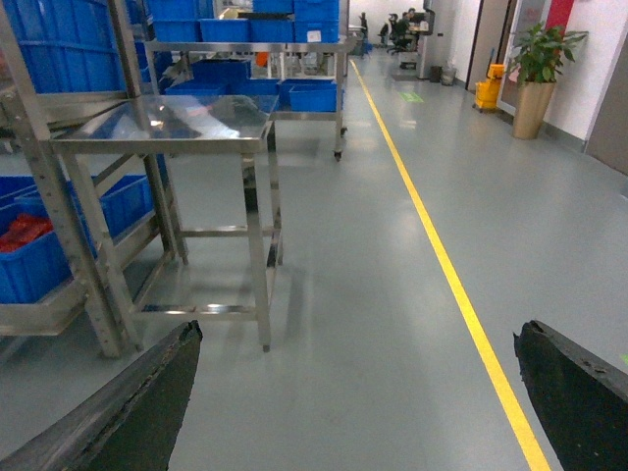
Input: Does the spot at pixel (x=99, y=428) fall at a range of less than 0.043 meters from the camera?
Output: Nope.
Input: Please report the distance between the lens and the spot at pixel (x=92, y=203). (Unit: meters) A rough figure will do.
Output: 1.11 meters.
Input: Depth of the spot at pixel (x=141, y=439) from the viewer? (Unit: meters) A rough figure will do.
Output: 0.07 meters.
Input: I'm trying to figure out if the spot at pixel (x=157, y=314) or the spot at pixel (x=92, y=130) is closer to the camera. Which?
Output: The spot at pixel (x=92, y=130).
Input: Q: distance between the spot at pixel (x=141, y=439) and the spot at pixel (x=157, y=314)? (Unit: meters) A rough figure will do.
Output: 1.36 meters.
